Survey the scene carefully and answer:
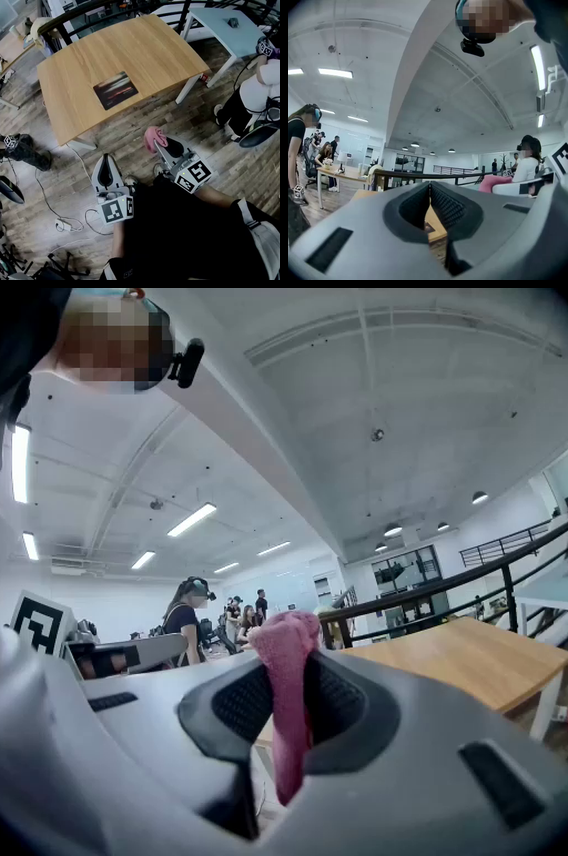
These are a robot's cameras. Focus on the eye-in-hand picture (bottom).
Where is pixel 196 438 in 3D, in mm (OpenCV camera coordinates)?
(-1333, -1994, 1934)

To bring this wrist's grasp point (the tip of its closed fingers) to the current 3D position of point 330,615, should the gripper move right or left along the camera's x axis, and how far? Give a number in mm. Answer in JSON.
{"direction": "right", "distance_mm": 347}

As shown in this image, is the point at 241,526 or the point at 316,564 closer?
the point at 241,526

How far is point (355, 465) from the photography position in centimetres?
283.0

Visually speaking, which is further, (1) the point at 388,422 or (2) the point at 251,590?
(2) the point at 251,590

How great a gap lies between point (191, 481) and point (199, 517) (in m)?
0.88

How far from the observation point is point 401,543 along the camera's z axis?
5477 millimetres

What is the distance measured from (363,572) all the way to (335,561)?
1304mm

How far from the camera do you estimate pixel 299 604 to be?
5.66 meters

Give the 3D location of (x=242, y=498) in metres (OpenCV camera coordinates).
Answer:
(-0.979, -1.713, 3.632)

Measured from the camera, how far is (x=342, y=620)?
1.18 meters

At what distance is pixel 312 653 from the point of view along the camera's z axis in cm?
9.5

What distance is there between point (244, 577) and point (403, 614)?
22.198 ft

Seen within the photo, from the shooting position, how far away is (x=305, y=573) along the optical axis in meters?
5.82

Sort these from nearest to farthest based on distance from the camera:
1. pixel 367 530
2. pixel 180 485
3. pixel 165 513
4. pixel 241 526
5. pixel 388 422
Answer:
pixel 388 422 → pixel 180 485 → pixel 165 513 → pixel 241 526 → pixel 367 530

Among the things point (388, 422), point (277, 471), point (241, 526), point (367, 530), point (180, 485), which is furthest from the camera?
point (367, 530)

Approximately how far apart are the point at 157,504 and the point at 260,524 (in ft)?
10.39

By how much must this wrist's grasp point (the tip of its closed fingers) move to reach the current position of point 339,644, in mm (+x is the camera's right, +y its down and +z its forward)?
(442, 542, 1141)

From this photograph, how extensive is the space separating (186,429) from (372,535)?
6.37 meters

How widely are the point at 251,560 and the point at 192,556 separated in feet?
7.34

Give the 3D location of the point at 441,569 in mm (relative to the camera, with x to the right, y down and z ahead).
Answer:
(5799, -58, 4744)

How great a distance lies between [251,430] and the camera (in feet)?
2.65

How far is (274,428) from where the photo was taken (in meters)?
1.93

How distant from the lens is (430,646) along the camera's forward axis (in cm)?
63.3

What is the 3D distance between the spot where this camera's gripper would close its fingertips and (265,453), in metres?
1.27

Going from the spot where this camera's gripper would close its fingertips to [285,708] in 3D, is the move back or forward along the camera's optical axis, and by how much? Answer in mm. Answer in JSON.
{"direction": "back", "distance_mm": 24}

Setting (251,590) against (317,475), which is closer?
(317,475)
